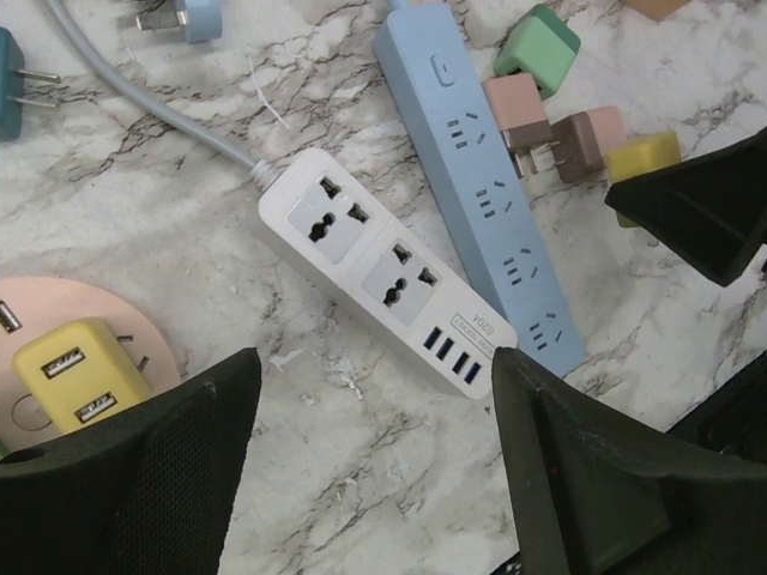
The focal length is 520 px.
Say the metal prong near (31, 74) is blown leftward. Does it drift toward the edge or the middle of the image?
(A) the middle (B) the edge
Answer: B
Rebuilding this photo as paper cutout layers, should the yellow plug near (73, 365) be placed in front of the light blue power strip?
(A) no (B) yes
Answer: B
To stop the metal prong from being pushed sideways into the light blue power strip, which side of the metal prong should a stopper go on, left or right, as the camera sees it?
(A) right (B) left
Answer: A
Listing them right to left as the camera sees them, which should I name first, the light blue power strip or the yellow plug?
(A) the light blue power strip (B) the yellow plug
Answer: A
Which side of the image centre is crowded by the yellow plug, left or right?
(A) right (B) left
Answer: B
